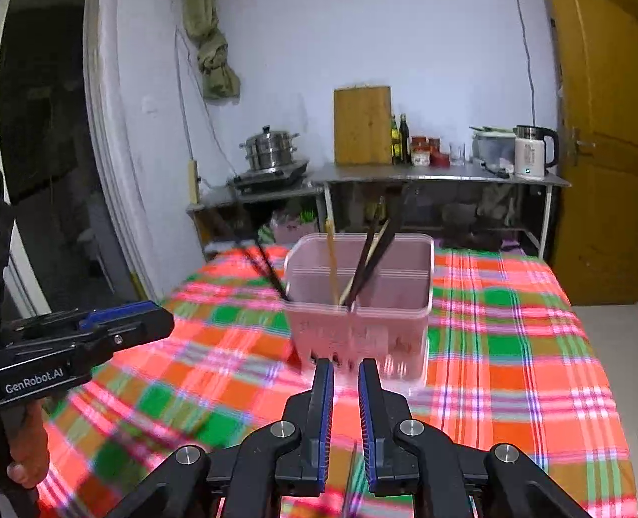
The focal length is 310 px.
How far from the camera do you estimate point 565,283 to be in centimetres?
124.0

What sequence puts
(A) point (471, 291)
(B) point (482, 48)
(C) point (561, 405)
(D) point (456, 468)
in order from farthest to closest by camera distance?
(B) point (482, 48), (A) point (471, 291), (C) point (561, 405), (D) point (456, 468)

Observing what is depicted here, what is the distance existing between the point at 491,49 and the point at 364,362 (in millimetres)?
1819

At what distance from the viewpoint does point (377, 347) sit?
0.933 ft

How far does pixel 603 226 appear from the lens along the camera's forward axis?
3.453 ft

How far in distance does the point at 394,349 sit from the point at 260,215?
1.433m

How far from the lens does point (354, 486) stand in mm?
210

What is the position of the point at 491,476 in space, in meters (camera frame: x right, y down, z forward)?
(0.041, 0.052, 0.051)

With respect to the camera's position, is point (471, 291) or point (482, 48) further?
point (482, 48)

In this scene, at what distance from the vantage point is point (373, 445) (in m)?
0.069

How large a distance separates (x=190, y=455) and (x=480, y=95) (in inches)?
70.57

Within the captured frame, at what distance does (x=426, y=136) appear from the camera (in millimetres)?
1499

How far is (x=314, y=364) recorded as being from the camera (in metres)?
0.331

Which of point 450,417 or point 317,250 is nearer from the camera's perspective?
point 450,417

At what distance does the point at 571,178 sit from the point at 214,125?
196.7 centimetres

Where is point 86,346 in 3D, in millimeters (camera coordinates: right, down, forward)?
(-115, 38, 114)

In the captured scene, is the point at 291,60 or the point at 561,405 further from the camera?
the point at 291,60

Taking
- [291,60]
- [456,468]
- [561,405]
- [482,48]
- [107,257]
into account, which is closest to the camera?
[456,468]

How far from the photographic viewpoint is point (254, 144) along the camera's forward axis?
144.7 centimetres

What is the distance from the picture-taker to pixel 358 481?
0.702ft

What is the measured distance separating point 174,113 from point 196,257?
0.787m

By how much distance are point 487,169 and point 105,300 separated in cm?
281.2

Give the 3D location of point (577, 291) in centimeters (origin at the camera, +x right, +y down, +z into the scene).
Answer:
(140.8, 13.9, 123.8)
